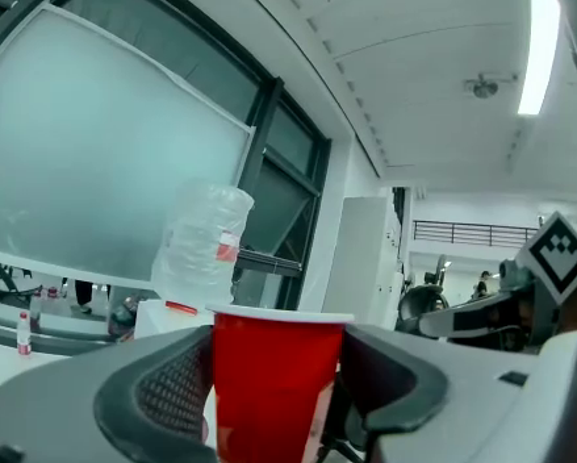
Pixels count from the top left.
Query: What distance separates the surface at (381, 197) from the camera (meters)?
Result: 1.667 m.
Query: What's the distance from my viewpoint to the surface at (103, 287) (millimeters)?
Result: 827 mm.
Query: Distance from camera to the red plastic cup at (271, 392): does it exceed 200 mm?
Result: Nope.
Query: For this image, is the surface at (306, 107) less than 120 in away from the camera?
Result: Yep.
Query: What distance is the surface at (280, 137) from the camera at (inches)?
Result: 70.1 in.
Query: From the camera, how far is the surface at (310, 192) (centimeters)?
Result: 195.9 cm.
